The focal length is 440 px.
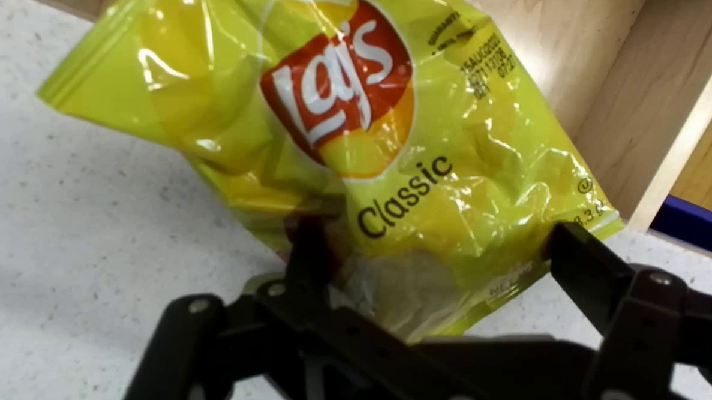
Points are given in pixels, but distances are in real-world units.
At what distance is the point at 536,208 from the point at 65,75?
0.456ft

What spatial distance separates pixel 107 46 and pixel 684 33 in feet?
0.972

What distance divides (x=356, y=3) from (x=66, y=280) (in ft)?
0.508

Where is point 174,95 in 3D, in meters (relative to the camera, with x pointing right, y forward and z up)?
(-0.047, 0.114, 0.027)

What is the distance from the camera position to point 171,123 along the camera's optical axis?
116mm

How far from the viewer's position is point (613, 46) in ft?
1.004

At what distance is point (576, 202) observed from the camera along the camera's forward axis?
0.148 meters

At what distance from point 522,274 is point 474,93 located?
2.57 inches

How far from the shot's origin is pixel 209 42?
11.3cm

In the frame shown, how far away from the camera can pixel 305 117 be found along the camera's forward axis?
0.384 feet

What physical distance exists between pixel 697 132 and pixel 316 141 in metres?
0.222

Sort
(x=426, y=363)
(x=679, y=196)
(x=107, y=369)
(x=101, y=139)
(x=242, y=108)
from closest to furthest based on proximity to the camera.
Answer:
(x=426, y=363)
(x=242, y=108)
(x=101, y=139)
(x=107, y=369)
(x=679, y=196)

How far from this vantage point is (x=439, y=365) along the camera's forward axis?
0.256 ft

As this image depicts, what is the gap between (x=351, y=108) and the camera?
0.118 metres

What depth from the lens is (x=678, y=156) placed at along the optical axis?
0.234 meters

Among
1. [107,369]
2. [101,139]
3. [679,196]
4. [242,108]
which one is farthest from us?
[679,196]

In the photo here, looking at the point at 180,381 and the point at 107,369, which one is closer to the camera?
the point at 180,381

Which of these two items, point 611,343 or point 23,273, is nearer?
point 611,343

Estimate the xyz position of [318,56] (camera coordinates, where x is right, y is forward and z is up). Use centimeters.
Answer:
(-1.0, 11.5, 3.8)

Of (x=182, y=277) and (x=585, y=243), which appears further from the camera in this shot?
(x=182, y=277)

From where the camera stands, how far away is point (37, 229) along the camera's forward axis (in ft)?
0.554

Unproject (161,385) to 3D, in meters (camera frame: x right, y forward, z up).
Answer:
(-0.036, 0.081, -0.034)

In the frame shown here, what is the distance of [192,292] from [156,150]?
0.059 m
